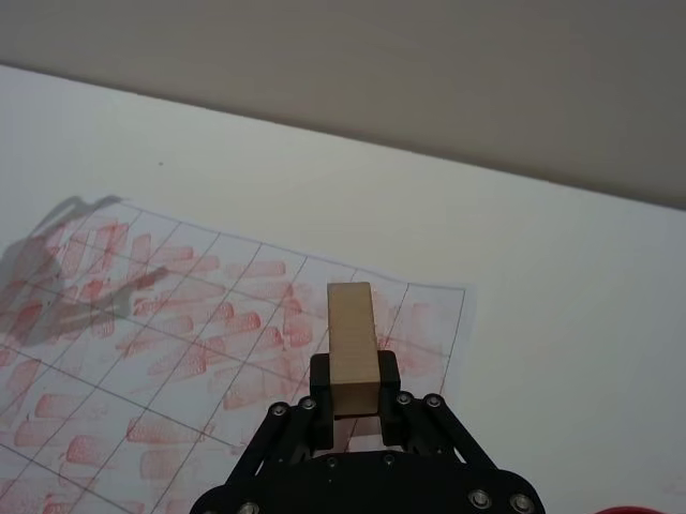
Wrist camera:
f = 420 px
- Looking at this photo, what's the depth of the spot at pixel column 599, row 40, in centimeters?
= 22.6
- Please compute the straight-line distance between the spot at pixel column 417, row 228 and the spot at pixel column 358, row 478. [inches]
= 7.2
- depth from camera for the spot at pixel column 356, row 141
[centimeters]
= 32.7
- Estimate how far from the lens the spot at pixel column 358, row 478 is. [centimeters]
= 10.5
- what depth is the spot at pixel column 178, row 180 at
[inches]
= 12.4
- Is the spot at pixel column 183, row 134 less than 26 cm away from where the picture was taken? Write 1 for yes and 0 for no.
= 0
